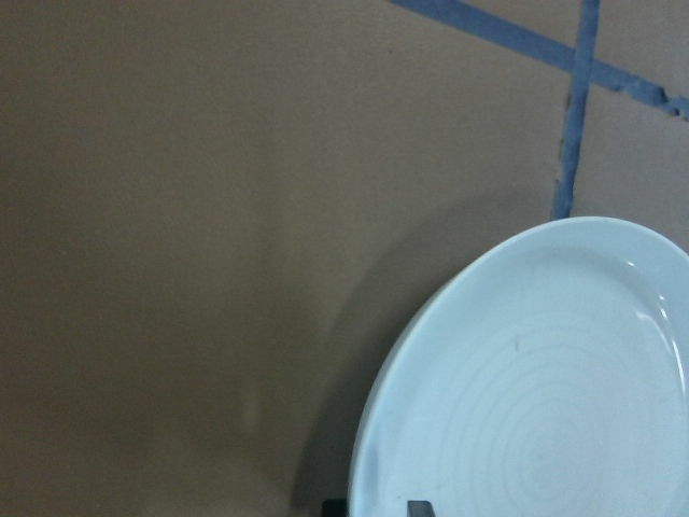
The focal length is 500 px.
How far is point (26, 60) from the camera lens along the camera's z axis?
0.13m

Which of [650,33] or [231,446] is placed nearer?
[231,446]

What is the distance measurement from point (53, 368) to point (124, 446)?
2.8 centimetres

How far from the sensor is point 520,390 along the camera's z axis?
0.19m

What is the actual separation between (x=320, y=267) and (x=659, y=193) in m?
0.16

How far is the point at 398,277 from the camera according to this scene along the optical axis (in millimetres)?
168

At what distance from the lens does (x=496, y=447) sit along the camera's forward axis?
18.3 centimetres

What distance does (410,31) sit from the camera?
0.17 m

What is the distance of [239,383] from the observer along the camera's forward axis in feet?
0.49

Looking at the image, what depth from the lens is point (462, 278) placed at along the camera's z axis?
16.8 cm

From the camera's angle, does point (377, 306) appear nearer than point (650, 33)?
Yes

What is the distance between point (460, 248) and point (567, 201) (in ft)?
0.17

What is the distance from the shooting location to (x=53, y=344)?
0.427ft

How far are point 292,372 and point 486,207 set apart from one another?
9.0cm

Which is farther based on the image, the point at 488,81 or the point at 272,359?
the point at 488,81

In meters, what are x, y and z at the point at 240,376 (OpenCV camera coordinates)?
(-0.031, 0.034, 0.149)

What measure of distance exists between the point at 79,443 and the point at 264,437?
0.05 meters

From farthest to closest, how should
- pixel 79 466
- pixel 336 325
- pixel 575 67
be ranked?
1. pixel 575 67
2. pixel 336 325
3. pixel 79 466

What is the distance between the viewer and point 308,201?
0.510 ft

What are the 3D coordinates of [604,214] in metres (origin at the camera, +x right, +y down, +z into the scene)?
(0.105, -0.019, 0.203)

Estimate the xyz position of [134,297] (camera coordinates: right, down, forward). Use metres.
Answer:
(-0.058, 0.010, 0.137)

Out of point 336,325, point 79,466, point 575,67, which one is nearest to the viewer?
point 79,466

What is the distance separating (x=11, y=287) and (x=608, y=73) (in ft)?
0.73
